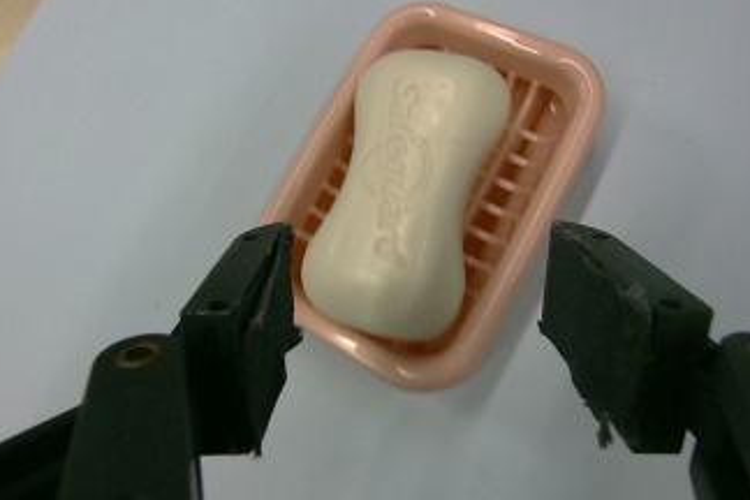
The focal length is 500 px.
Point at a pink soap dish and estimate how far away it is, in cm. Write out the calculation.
Position in the image: (531, 167)
Edge pixels: (341, 350), (510, 28)
Size in pixels = √((510 - 341)² + (350 - 28)²) = 364 px
True size ≈ 12.3 cm
Depth = focal length · true size / size in pixels = 500 · 12.3 / 364 = 16.9 cm
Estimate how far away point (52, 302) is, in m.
0.224
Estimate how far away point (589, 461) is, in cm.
16.5
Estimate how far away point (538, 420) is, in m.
0.171
